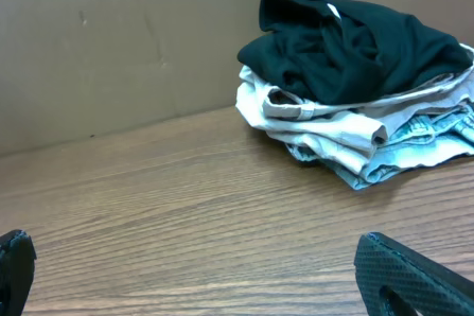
- sideways offset of the light-blue garment at x=471, y=130 from fingertips: Right by 0.28 metres
- left or right the black garment at x=351, y=59: Right
